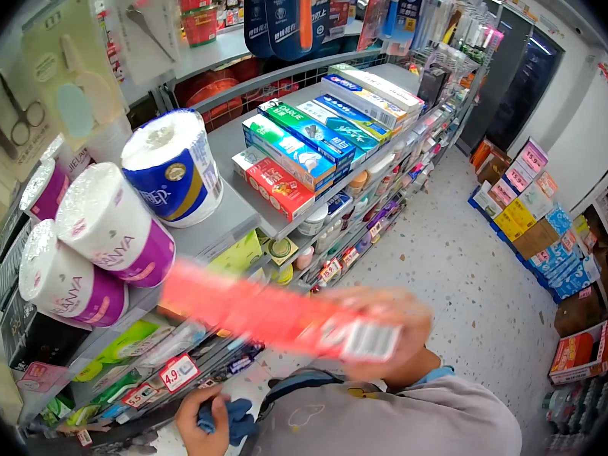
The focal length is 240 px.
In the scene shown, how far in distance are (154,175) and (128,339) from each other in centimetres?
22.7

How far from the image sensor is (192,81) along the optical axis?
1.466 ft

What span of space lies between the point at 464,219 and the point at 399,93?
6.255ft

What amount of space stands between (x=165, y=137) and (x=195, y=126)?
34mm

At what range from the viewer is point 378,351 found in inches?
5.38

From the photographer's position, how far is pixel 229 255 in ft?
0.968

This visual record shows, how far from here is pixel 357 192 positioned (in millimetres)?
546

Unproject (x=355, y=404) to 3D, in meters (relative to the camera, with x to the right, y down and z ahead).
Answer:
(0.073, 0.251, 0.257)

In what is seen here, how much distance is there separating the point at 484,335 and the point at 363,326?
1992mm

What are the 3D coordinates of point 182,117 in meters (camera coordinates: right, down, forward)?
(-0.135, -0.123, 0.214)

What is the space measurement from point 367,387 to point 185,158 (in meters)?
0.454

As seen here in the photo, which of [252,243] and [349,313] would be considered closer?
[349,313]

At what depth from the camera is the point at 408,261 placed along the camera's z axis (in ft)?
5.351

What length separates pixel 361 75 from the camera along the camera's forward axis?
463 millimetres

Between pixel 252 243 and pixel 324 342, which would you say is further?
pixel 252 243

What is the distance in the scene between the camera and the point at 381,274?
156.6cm

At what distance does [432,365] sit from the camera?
0.987 ft

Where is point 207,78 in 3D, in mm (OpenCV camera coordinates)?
(-247, -382, 473)

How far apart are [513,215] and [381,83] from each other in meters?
2.011

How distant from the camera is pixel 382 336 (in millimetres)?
139
